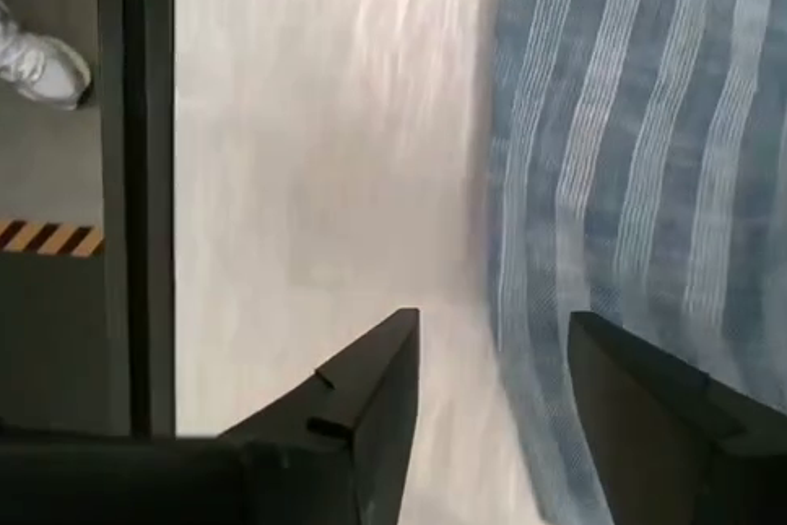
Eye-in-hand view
Is the cloth at 701,192 beyond where the jaws end up after a 0.07 m advance along their pointing direction? No
Which direction and how far sideways to align the fingertips with the cloth at 701,192? Give it in m. Number only. Positive means left. -0.057
camera view, up or down, to get the fingers pointed at the cloth at 701,192 up
